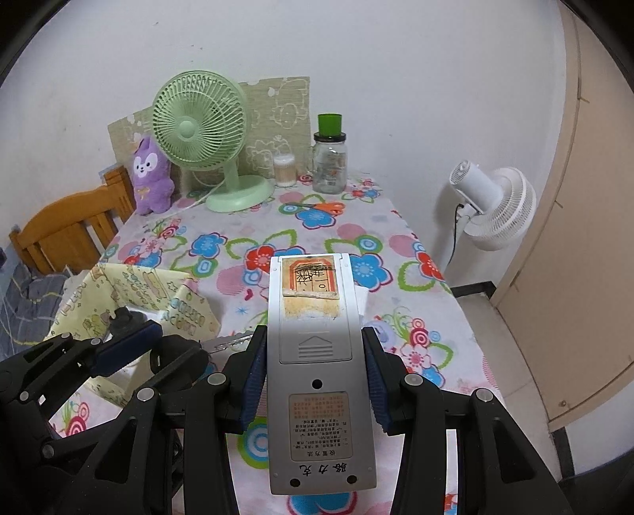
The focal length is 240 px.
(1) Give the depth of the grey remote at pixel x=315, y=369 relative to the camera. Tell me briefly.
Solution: Depth: 0.097 m.
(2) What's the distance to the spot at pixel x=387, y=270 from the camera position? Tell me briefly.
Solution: Estimated at 0.363 m.
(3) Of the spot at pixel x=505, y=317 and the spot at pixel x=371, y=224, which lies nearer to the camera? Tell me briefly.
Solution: The spot at pixel x=371, y=224, it seems.
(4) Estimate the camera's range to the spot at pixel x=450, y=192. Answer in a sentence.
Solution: Its depth is about 0.729 m.
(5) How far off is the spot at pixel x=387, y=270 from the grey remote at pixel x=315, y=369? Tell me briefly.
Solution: 0.291 m
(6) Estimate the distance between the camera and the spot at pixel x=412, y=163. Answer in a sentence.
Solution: The depth is 0.652 m.
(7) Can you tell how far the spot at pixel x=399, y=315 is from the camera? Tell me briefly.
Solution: 0.302 m from the camera.
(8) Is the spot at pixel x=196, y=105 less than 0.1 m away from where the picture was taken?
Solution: nope
